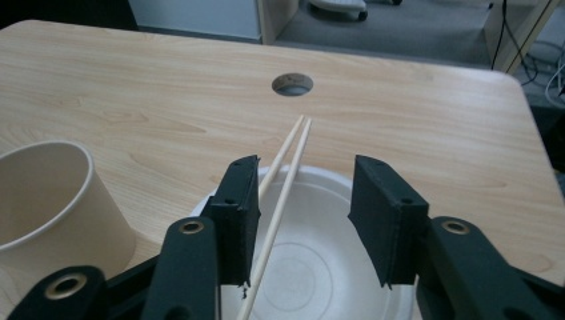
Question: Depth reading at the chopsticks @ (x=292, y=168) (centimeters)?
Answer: 19.9 cm

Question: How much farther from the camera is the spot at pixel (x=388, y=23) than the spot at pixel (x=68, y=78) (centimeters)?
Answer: 134.2 cm

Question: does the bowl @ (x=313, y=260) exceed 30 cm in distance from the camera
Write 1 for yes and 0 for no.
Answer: 0

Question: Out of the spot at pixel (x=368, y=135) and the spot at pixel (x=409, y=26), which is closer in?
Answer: the spot at pixel (x=368, y=135)

